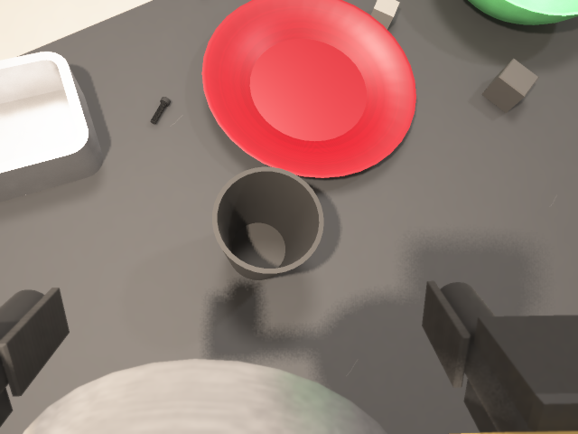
Query: Measure the plate located at (309, 86) to the bolt located at (160, 109), straight line. Answer in m. Answer in JSON.
Result: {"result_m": 0.130}
Query: What is the distance between the camera and the cup located at (267, 221) in m? Answer in JSON.
Result: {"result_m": 0.332}
Query: In this picture, how far from the camera is the point at (490, 283) in m? Answer in JSON.
Result: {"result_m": 0.353}
Query: Determine the distance from the block located at (385, 11) to the cup located at (267, 221). Answer in m. Answer in JSON.
Result: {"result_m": 0.232}
Query: Find the distance between the bolt located at (160, 109) and the camera. Answer in m. Answer in JSON.
Result: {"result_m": 0.351}
Query: Say whether the block located at (385, 11) is located less than 0.8 meters from the camera that shot this. Answer in JSON.
Result: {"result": true}
Query: Estimate the distance from the camera to the plate located at (309, 86). Answer in m. Answer in JSON.
Result: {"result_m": 0.382}
Query: what depth is the point at (271, 316) at
Answer in m. Answer in JSON.
Result: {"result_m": 0.319}
